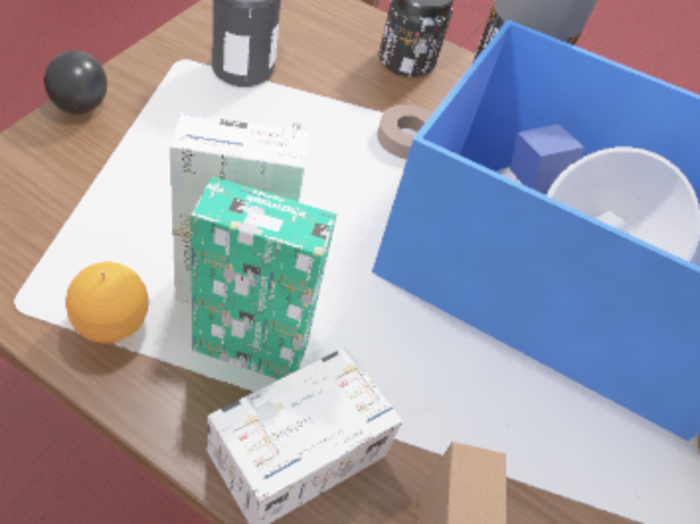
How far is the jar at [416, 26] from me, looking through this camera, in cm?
84.7 centimetres
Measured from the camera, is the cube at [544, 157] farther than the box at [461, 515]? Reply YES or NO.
YES
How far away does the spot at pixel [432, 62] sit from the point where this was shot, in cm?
89.6 centimetres
